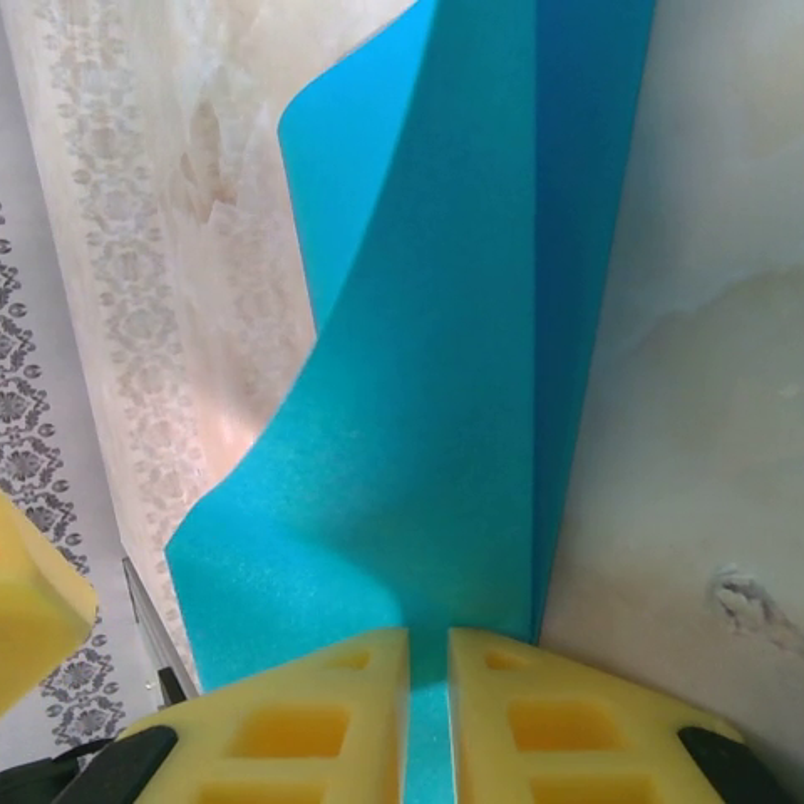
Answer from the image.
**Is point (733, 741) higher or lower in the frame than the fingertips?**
lower

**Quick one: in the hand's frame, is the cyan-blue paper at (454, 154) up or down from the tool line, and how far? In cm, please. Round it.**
7 cm up

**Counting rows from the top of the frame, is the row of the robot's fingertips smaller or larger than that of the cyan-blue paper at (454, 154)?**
larger

